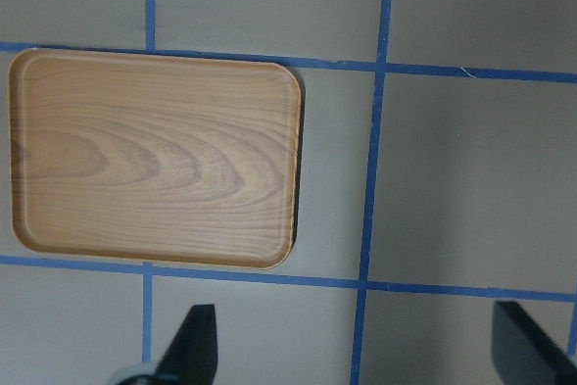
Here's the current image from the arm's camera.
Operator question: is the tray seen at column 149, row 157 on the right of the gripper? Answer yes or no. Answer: No.
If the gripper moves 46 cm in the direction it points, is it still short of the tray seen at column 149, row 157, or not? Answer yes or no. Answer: No.
